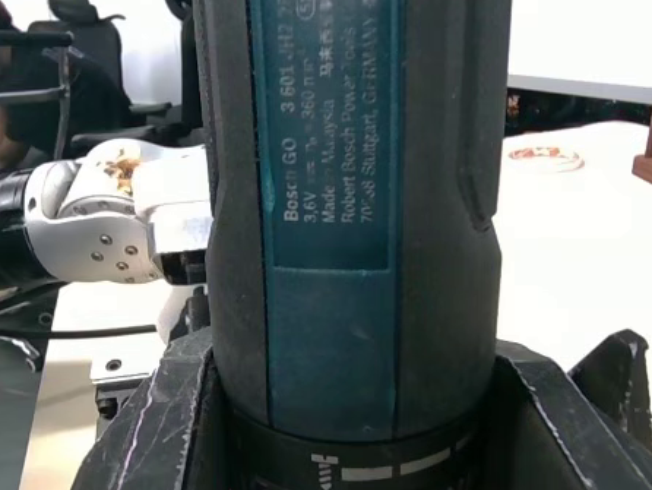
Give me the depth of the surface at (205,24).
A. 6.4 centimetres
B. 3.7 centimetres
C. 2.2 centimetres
A
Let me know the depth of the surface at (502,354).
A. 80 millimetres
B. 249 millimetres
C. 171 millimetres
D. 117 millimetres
A
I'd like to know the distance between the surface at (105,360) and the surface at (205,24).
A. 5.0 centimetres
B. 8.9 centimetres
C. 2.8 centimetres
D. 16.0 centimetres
D
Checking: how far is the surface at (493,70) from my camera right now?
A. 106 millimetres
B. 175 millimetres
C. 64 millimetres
C
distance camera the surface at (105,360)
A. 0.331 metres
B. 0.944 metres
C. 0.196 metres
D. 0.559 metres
C
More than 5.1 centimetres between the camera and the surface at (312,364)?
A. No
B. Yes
B
